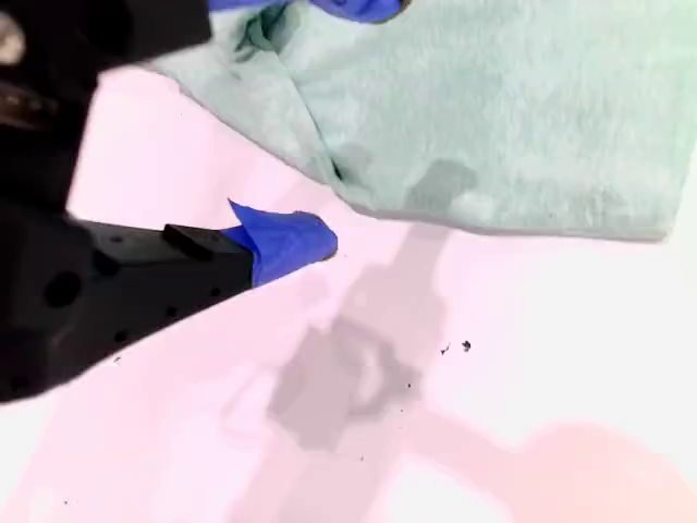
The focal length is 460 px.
- Is the spot at (x=415, y=89) more distant from the camera than 9.3cm?
- Yep.
- Is the spot at (x=442, y=459) more distant from the camera than 6cm?
- Yep.
- Is the spot at (x=276, y=31) more distant from the camera than 8.9cm?
- Yep.
- Is the spot at (x=159, y=107) more distant from the camera than 53cm?
- Nope.
- Is the spot at (x=294, y=433) more distant from the camera than 10cm?
- Yep.
- Is the spot at (x=576, y=124) more distant from the camera than 6cm?
- Yep.
